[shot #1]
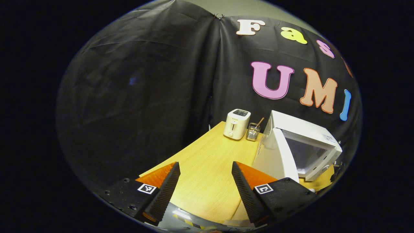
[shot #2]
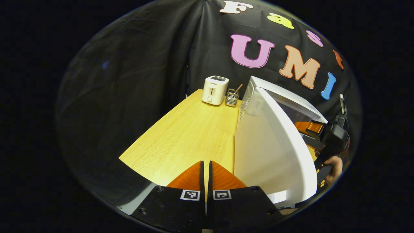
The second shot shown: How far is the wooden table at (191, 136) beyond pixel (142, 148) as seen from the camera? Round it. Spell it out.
ten centimetres

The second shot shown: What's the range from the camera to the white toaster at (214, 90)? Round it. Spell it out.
fifty-six centimetres

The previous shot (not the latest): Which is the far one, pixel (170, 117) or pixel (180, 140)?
pixel (180, 140)

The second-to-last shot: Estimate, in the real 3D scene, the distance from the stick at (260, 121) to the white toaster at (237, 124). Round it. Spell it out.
twenty-one centimetres

